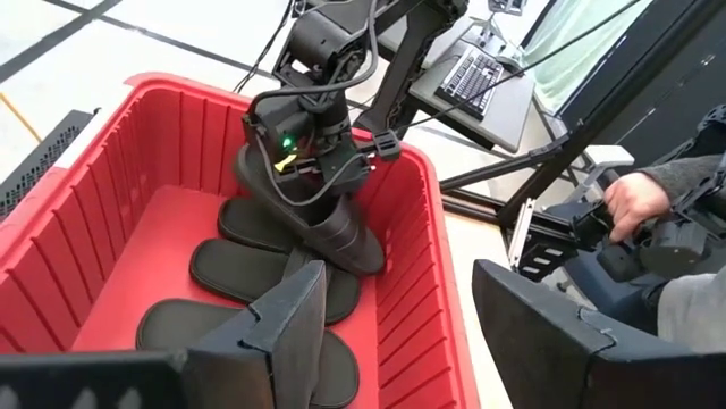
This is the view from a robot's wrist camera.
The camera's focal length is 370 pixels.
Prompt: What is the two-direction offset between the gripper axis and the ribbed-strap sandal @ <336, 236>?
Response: Go 5.4 centimetres to the left and 16.4 centimetres down.

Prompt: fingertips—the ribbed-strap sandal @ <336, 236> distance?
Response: 42.3 centimetres from the fingertips.

